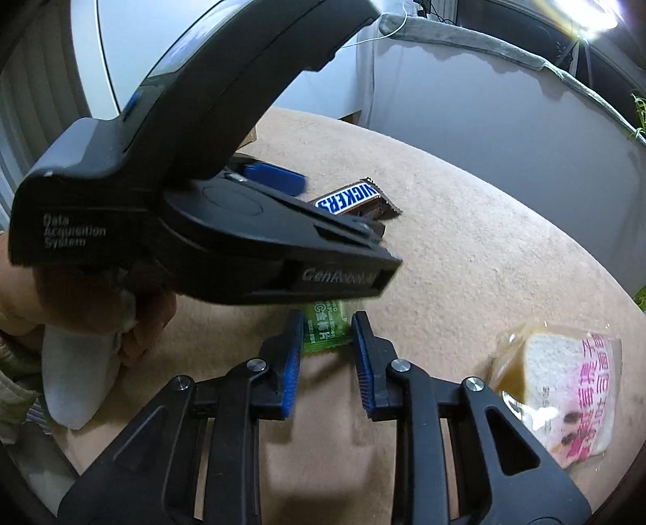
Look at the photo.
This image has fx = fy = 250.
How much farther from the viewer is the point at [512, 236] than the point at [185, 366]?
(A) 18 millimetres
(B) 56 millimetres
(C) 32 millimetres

(B)

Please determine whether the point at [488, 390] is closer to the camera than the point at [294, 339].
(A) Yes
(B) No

(A)

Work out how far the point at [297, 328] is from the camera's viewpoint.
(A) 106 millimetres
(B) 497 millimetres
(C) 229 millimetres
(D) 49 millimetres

(A)

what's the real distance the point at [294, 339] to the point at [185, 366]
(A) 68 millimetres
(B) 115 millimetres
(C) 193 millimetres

(A)

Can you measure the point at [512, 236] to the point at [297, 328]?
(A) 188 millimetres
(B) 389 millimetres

(A)

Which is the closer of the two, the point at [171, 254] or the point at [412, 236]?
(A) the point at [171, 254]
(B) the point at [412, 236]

(A)

